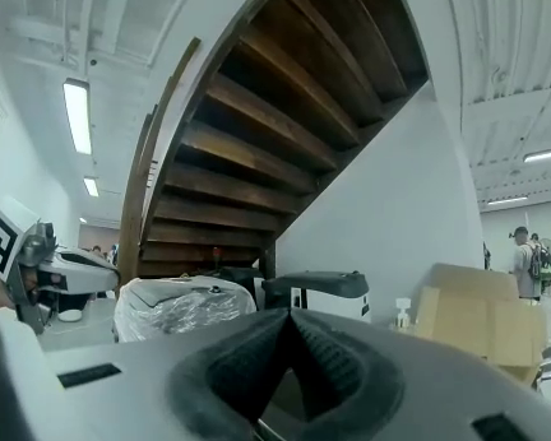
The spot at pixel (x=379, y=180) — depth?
About 131.8 cm.
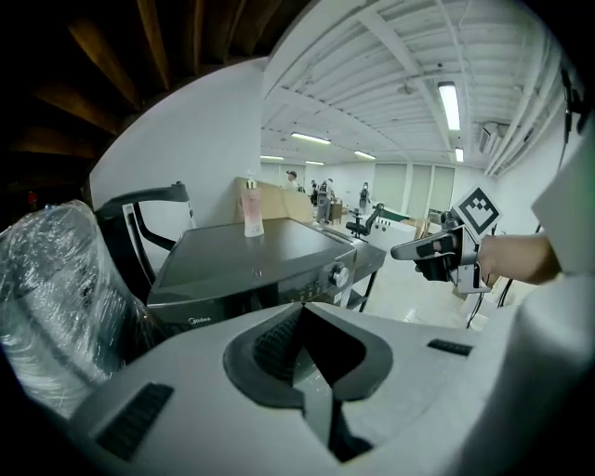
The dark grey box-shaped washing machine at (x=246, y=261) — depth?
About 36.4 cm.
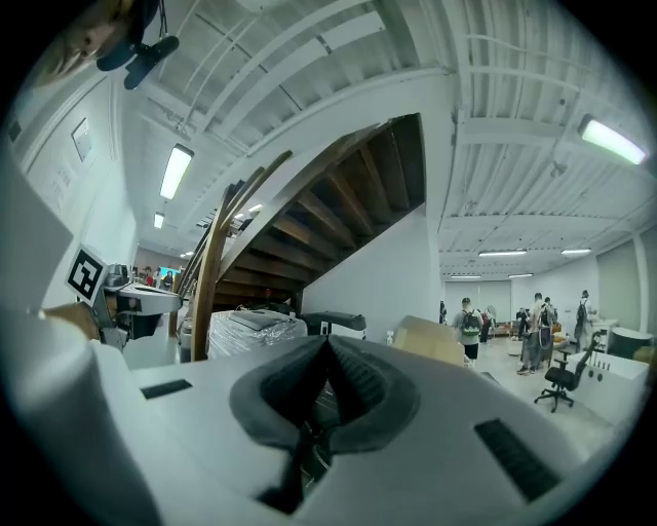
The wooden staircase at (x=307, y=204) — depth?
About 112.5 cm.
